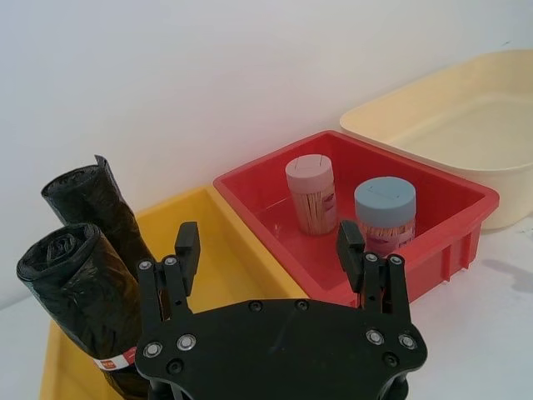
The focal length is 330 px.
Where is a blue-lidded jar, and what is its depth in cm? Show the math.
Pixel: (384, 212)
Opposite edges: (356, 216), (415, 216)
Size in the image = 415 - 356 = 59 px
Actual size ≈ 4.7 cm
Distance = focal length · actual size / size in the image = 330 · 4.7 / 59 = 26.3 cm
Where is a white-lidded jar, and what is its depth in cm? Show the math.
Pixel: (312, 193)
Opposite edges: (306, 155), (319, 234)
Size in the image = √((319 - 306)² + (234 - 155)²) = 80 px
Actual size ≈ 9.1 cm
Distance = focal length · actual size / size in the image = 330 · 9.1 / 80 = 37.5 cm
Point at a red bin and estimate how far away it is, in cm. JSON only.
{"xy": [434, 250], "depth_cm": 24.0}
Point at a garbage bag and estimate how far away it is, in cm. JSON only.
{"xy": [83, 292], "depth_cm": 16.3}
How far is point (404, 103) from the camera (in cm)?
51.0
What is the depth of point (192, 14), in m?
0.39
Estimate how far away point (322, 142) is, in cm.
44.5
